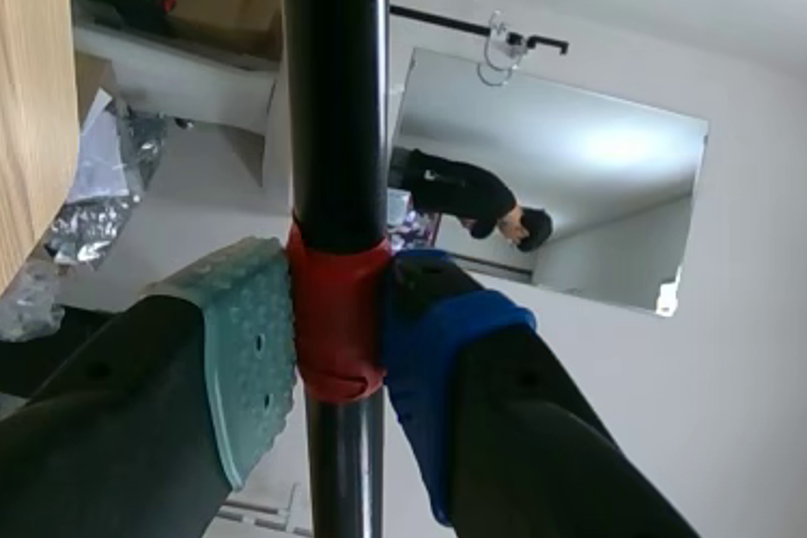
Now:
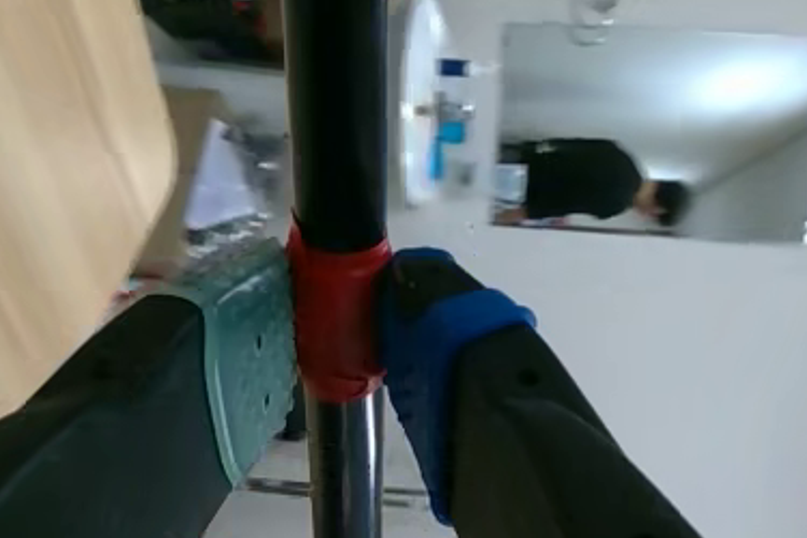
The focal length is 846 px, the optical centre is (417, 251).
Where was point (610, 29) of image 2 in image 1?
[513, 73]
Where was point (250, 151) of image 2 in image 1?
[130, 128]
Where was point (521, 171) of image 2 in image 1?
[406, 197]
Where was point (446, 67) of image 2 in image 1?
hidden
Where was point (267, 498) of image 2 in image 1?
hidden
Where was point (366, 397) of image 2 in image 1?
on the gripper
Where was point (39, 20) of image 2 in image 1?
out of view
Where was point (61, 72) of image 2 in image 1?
out of view
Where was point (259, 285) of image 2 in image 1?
on the gripper
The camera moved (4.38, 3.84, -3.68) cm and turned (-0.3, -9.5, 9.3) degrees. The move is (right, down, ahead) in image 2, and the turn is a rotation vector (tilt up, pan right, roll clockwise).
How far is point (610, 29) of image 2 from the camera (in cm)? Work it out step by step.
In image 1: (513, 73)
Lens distortion: small
Without the rotation = (513, 73) rotated by (0.3, 9.5, -9.3) degrees = (627, 38)
Shift in x = 627 - 610 = 17 px
Pixels from centre = 627 - 417 = 210 px
Depth = (focal length * move right - pixels from centre * move ahead) / shift = (846 * 4.38 - 210 * (-3.68)) / 17 = (3705.48 - (-772.8)) / 17 = 4478.28 / 17 = 263.4 cm
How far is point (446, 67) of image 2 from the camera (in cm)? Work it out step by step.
In image 1: hidden, so can't triangulate
Estimated depth: about 246.0 cm
